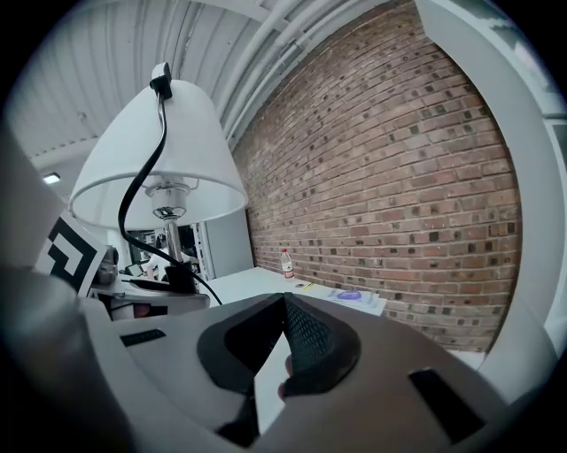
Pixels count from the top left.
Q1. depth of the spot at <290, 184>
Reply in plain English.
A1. The distance between the lens and the spot at <290, 184> is 101.6 cm.

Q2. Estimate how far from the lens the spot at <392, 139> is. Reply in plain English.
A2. Relative to the camera, the spot at <392, 139> sits at a depth of 44.3 cm.

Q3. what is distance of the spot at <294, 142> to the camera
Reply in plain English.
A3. The estimated depth of the spot at <294, 142> from the camera is 91.8 cm.

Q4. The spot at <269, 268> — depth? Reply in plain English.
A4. The distance from the camera to the spot at <269, 268> is 143.1 cm.

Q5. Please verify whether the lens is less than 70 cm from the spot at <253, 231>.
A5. No

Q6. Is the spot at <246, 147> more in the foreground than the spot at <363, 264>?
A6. No

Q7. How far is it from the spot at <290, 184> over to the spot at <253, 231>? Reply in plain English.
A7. Measured point to point, the spot at <290, 184> and the spot at <253, 231> are 83.8 cm apart.

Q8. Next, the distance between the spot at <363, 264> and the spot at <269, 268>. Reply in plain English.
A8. Taking depth into account, the spot at <363, 264> and the spot at <269, 268> are 101.7 cm apart.

